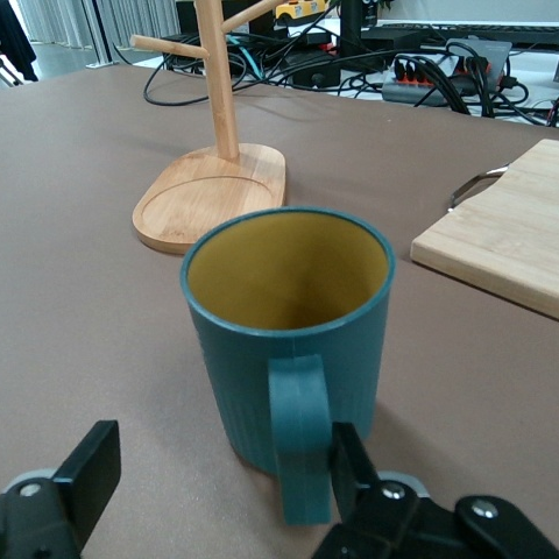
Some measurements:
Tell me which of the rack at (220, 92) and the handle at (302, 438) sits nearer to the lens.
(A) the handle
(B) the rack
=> (A) the handle
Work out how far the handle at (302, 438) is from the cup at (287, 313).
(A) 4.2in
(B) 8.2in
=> (A) 4.2in
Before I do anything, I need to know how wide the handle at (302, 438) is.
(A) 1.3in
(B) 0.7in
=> (B) 0.7in
